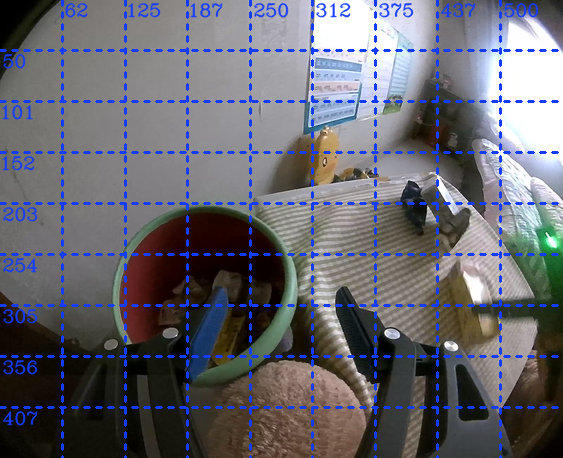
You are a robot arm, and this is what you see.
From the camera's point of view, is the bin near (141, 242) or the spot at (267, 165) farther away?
the spot at (267, 165)
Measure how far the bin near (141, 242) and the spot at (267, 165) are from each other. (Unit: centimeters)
around 48.9 centimeters
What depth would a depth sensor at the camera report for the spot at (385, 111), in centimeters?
around 108.5 centimeters
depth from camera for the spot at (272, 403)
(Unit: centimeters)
around 12.0 centimeters
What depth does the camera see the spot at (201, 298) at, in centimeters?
around 35.2 centimeters
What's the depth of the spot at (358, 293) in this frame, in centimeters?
around 26.0 centimeters
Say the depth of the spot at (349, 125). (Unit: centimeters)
around 88.3 centimeters
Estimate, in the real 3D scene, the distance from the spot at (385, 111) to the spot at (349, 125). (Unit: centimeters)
around 48.5 centimeters
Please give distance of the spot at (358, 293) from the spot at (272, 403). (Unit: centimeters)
around 18.1 centimeters
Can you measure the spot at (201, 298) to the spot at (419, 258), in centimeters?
around 37.7 centimeters
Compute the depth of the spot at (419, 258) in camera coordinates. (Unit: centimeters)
around 29.9 centimeters
